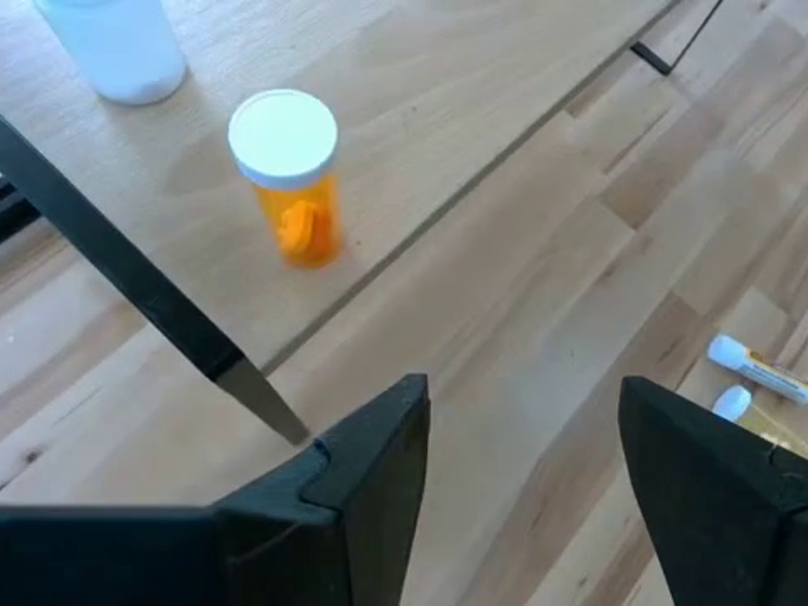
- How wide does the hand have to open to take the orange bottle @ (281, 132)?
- 2.1 centimeters
